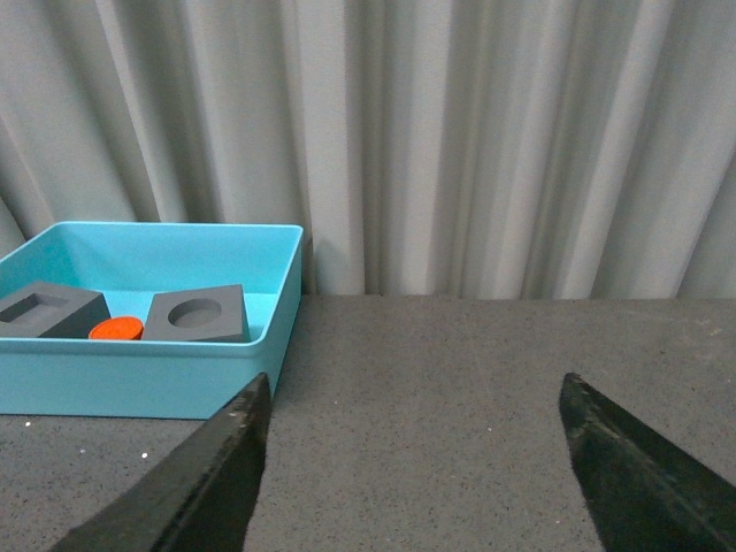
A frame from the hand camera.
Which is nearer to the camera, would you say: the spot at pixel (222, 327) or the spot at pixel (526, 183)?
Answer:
It looks like the spot at pixel (222, 327) is nearer.
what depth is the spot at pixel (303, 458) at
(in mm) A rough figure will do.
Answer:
The camera is 397 mm from the spot at pixel (303, 458).
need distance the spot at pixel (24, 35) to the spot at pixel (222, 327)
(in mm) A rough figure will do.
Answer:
Roughly 366 mm.
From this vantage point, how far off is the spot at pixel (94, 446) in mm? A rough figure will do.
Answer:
The camera is 408 mm from the spot at pixel (94, 446).
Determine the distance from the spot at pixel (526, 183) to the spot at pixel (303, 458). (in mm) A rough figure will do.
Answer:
Looks like 395 mm.
